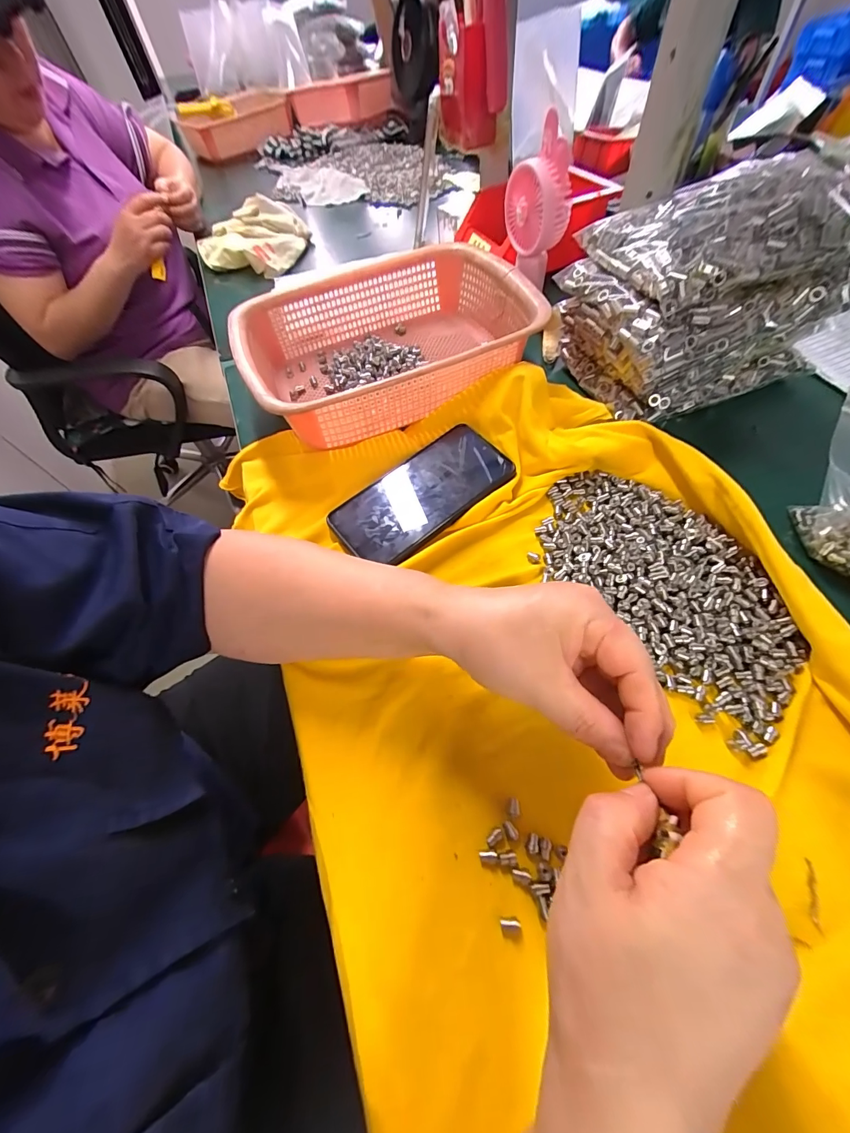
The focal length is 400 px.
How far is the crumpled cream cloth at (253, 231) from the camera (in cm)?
66.6
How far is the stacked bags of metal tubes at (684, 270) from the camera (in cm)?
36.9
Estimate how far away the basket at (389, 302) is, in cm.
42.6
